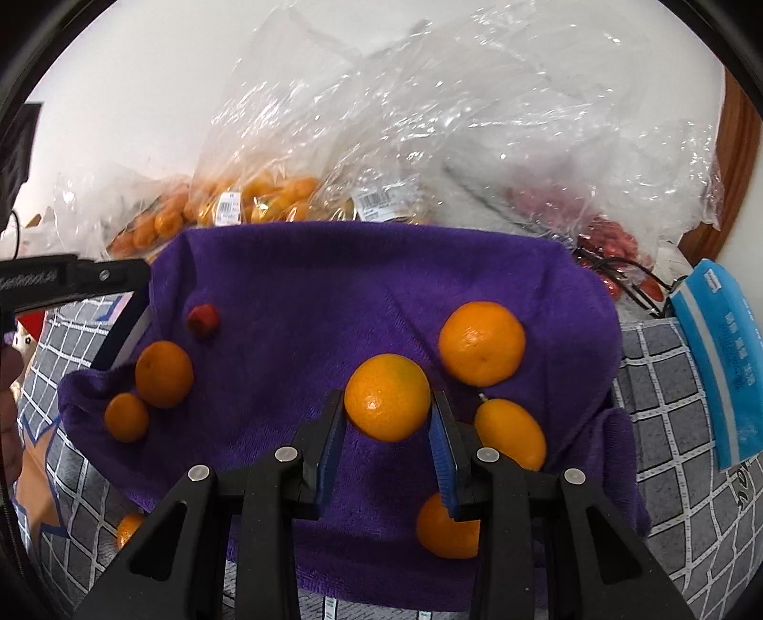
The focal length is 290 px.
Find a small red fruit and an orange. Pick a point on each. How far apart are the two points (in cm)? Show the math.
Small red fruit: pixel (204, 321), depth ≈ 16.6 cm
Orange: pixel (387, 397), depth ≈ 10.0 cm
Gap in the image plane ≈ 12.3 cm
Depth gap = 16.6 - 10.0 = 6.6 cm
Distance = √(gap in the image plane² + depth gap²) = √(12.3² + 6.6²) = 14.0 cm
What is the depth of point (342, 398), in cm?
11.1
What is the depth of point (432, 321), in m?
0.175
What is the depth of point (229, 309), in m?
0.193
